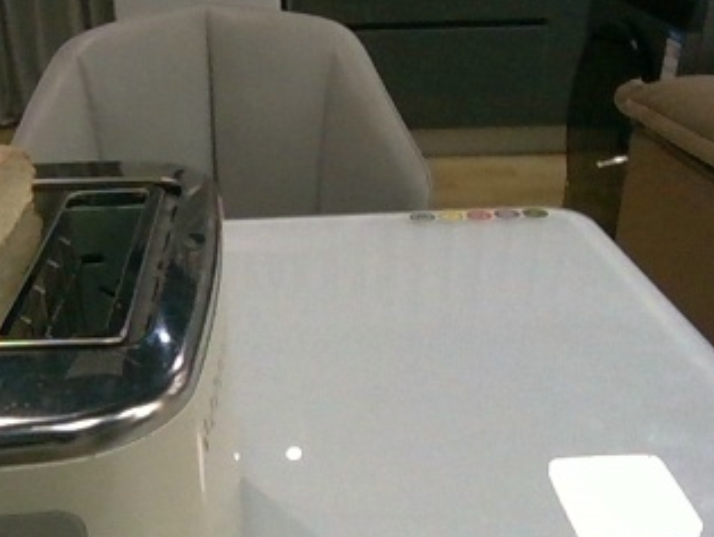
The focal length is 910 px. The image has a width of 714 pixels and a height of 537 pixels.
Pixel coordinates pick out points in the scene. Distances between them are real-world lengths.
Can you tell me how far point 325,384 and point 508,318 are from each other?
174 millimetres

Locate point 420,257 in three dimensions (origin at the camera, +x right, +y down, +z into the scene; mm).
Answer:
(56, -9, 824)

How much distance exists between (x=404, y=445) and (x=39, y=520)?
1.115ft

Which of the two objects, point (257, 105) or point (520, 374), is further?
point (257, 105)

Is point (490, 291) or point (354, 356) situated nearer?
point (354, 356)

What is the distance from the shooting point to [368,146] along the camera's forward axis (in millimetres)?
1033

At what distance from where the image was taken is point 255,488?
1.710 feet

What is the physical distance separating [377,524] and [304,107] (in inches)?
26.12

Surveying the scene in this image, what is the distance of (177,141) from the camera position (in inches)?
42.18

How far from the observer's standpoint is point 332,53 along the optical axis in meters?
1.068

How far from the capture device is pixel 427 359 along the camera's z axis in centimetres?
66.5

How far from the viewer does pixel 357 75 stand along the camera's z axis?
105.8 cm

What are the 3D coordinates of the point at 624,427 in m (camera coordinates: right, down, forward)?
(0.173, 0.104, 0.593)

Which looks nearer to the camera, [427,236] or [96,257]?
[96,257]

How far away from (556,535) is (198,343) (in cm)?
28.3

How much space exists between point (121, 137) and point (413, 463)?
0.643 metres

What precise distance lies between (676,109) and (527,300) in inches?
43.18

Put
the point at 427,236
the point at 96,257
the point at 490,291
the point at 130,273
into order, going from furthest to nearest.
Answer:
the point at 427,236, the point at 490,291, the point at 96,257, the point at 130,273

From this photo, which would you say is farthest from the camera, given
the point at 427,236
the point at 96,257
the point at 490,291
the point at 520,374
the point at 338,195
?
the point at 338,195

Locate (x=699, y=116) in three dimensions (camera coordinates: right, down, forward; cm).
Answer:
(58.6, -25.8, 163.8)

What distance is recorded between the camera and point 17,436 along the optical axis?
24.5 cm

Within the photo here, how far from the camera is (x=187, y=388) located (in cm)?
27.9

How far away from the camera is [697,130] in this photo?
1627 millimetres
